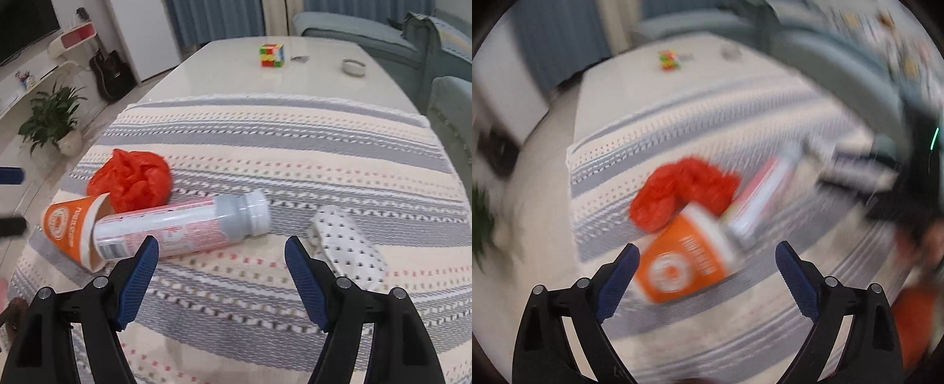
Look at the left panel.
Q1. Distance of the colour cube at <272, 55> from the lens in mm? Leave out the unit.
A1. 462

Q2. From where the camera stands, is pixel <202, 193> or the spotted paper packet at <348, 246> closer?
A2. spotted paper packet at <348, 246>

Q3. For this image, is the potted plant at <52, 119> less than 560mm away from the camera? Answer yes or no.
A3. no

